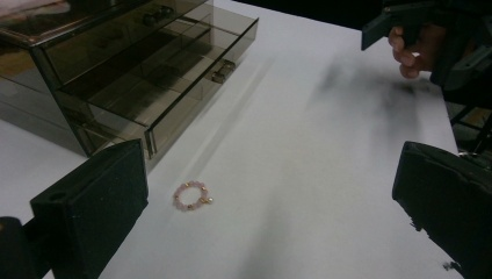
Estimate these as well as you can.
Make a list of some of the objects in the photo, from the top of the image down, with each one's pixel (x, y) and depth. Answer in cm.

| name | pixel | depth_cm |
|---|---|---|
| transparent brown drawer box | [87, 77] | 19.1 |
| pink beaded bracelet | [204, 199] | 20.7 |

